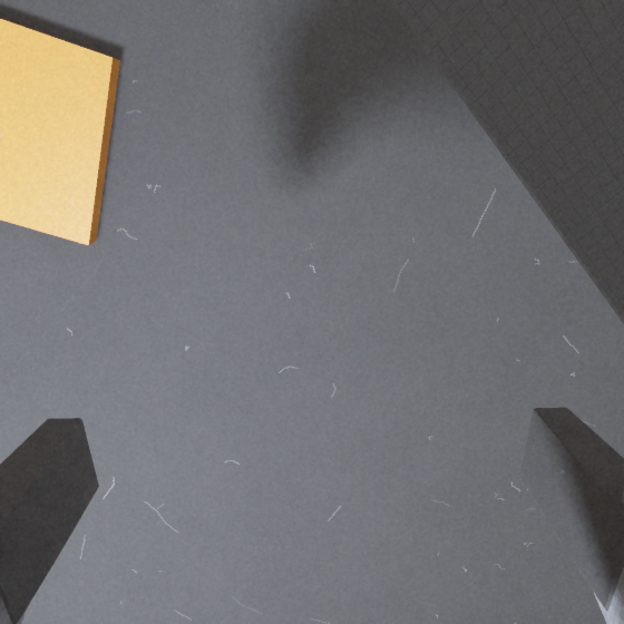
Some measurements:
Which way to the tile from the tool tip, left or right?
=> left
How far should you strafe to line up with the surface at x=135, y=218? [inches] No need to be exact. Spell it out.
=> left three inches
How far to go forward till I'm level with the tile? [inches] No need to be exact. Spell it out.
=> four inches
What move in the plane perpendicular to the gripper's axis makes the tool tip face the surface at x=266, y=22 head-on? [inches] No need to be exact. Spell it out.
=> left one inch, then up four inches
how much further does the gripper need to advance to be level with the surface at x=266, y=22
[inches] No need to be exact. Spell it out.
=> five inches
